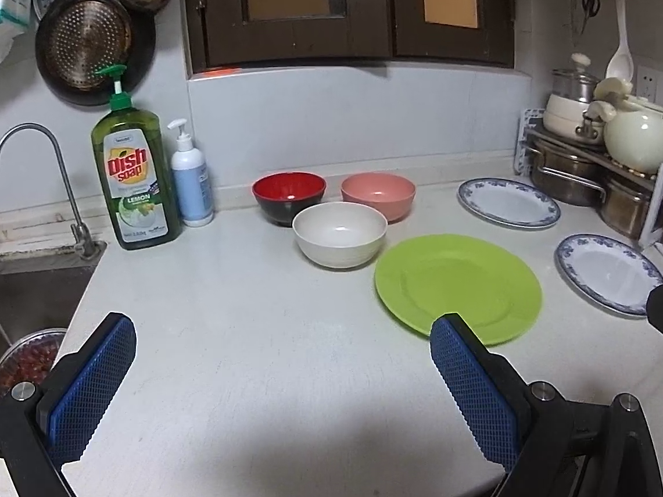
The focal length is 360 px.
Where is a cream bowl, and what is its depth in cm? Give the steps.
Position in the image: (337, 234)
Edge pixels: (295, 235), (384, 235)
Apparent size = 384 - 295 = 89 px
True size ~ 12.2 cm
Distance from the camera = focal length * true size / apparent size = 360 * 12.2 / 89 = 49.3 cm
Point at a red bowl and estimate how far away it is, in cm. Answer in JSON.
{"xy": [282, 187], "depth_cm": 61.6}
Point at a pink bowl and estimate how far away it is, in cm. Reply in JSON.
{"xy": [372, 187], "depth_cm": 61.8}
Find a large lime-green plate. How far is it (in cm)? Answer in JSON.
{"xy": [427, 279], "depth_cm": 41.5}
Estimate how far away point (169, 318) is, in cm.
39.3
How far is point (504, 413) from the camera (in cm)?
6.0
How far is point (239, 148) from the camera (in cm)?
62.3
